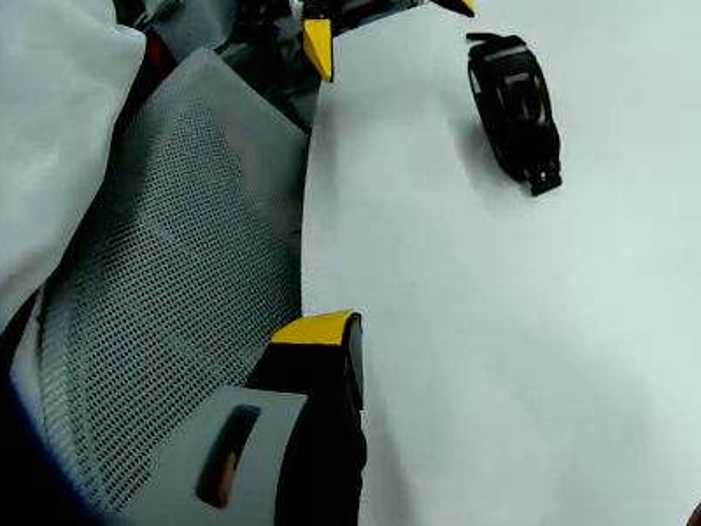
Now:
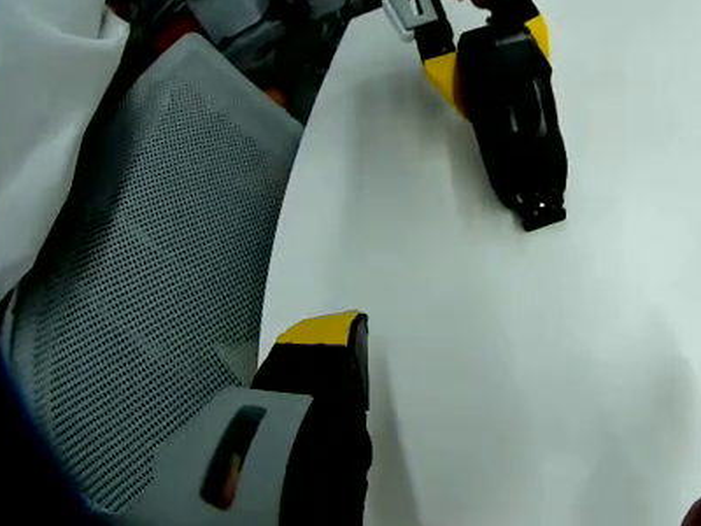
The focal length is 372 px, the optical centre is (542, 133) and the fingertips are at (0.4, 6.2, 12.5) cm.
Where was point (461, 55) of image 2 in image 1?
[472, 62]
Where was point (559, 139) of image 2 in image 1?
[553, 127]
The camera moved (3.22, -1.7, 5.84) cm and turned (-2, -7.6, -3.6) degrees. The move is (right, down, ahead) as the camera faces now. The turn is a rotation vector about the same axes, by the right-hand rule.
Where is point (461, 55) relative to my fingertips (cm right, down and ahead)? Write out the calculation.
In image 1: (472, 62)
Lens distortion: small
Without the rotation = (472, 62) rotated by (2, 7.6, 3.6) degrees = (527, 47)
Shift in x = 527 - 461 = 66 px
Pixels from centre = 527 - 542 = -15 px
Depth = (focal length * move right - pixels from centre * move ahead) / shift = (372 * 3.22 - (-15) * 5.84) / 66 = (1197.84 - (-87.6)) / 66 = 1285.44 / 66 = 19.5 cm
Right of the camera ≈ -4.4 cm
Down from the camera ≈ -4.3 cm
Offset = (right, down, depth) - fingertips = (-4.4, -4.3, 19.5) - (0.4, 6.2, 12.5) = (-4.8, -10.5, 7.0) cm
If I closed now, would that point be between the fingertips? no
